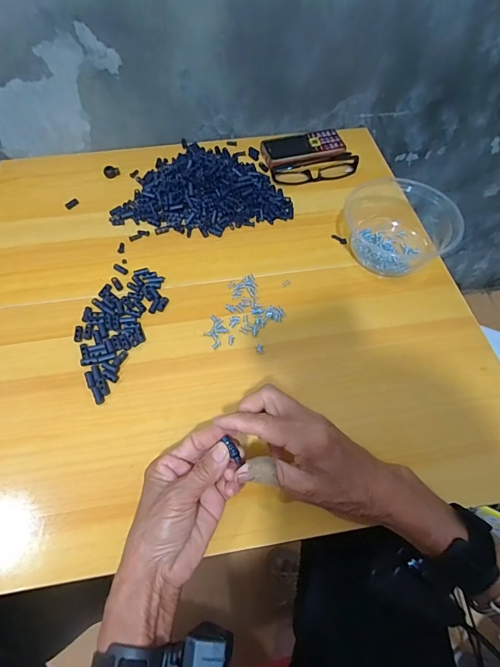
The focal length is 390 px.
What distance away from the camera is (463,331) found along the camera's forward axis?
44.1 centimetres

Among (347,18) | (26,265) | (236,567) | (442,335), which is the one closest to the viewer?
(442,335)

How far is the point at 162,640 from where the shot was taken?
0.885 feet

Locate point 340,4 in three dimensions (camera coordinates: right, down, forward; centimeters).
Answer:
(12.1, -43.7, 53.3)

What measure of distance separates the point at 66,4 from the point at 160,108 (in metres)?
0.158

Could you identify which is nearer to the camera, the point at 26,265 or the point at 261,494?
the point at 261,494

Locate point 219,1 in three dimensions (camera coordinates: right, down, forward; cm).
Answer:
(-3.9, -42.7, 51.3)

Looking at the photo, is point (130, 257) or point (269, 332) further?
point (130, 257)

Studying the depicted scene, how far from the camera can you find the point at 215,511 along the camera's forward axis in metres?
0.320

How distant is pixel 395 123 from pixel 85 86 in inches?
19.69

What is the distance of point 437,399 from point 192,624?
2.045 ft

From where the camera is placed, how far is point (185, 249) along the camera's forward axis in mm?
511

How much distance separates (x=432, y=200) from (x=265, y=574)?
683 millimetres

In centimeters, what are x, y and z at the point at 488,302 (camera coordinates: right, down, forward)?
(67.9, -8.6, 111.1)

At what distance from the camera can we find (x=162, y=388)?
398mm

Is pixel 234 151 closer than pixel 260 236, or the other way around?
pixel 260 236

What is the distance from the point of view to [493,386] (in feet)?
1.335

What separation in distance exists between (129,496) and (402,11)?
2.317 ft

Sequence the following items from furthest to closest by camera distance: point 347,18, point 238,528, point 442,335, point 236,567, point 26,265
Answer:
point 236,567 → point 347,18 → point 26,265 → point 442,335 → point 238,528

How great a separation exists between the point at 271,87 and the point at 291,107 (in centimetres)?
4.7

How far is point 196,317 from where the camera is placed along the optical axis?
1.478ft

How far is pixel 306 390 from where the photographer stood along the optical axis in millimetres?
405

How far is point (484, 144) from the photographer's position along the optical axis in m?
0.748
